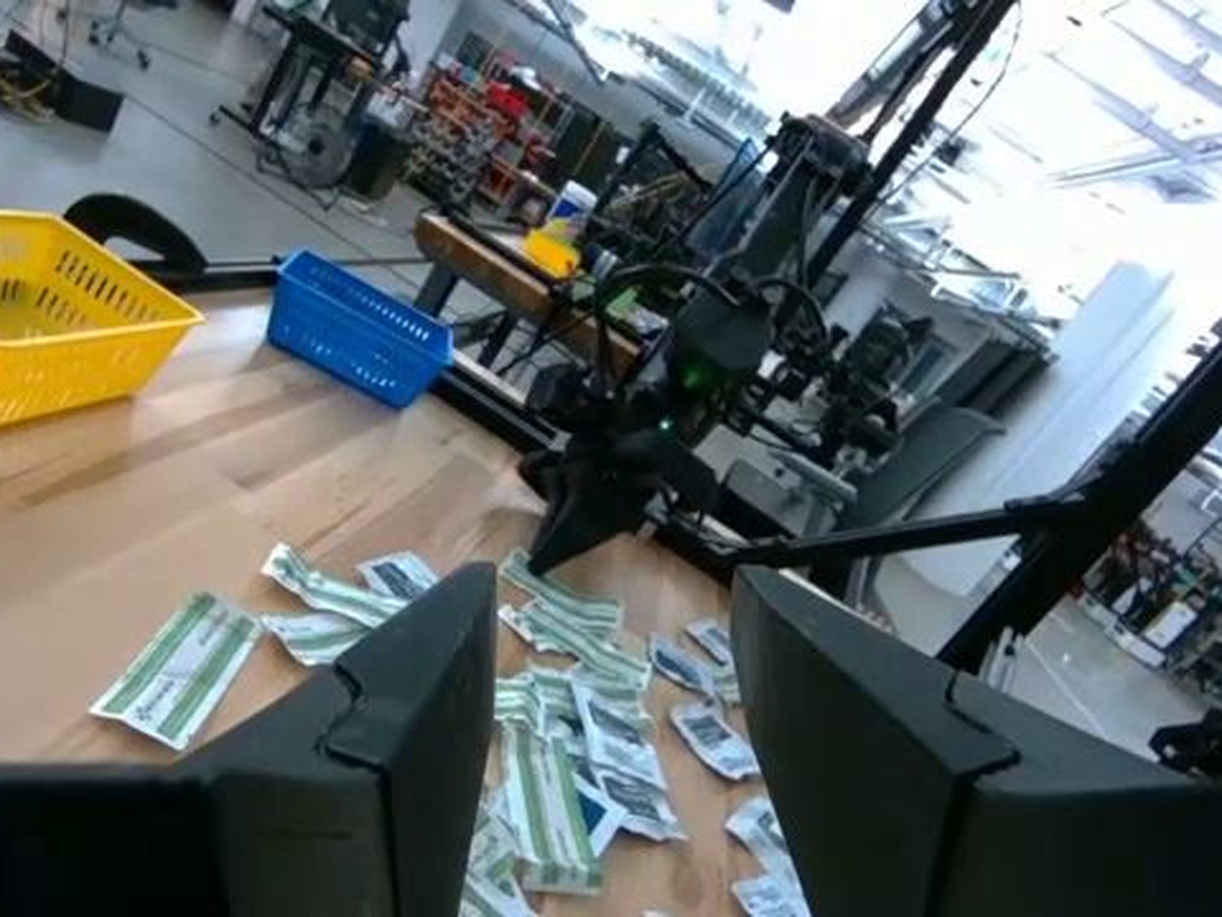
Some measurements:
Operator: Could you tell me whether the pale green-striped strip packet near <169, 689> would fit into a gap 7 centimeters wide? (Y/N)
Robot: Y
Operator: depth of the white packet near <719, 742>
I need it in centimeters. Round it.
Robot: about 50 centimeters
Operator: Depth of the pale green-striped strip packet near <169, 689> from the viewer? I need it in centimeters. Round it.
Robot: about 31 centimeters
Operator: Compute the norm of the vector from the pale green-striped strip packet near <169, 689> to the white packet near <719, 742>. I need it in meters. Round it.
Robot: about 0.32 meters
